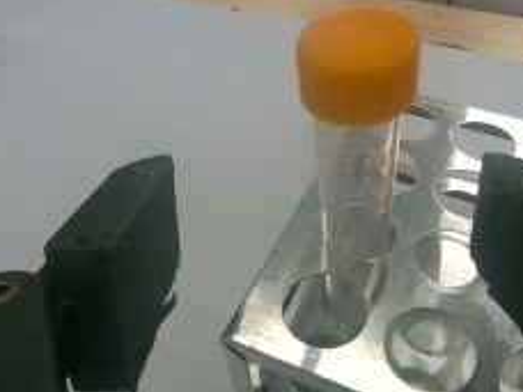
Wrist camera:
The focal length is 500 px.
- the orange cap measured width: 2 cm
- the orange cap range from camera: 8 cm
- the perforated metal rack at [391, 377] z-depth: 10 cm
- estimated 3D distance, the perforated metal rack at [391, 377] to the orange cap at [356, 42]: 6 cm
